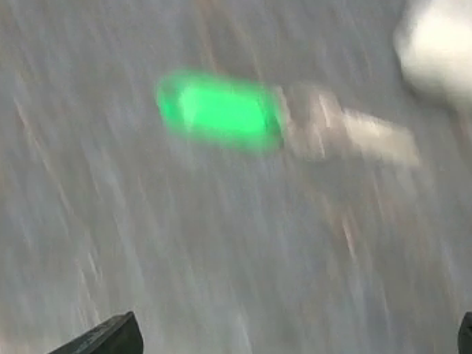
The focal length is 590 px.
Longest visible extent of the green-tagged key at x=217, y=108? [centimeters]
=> 4.9 cm.
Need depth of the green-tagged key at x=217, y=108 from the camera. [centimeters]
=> 22.6 cm.
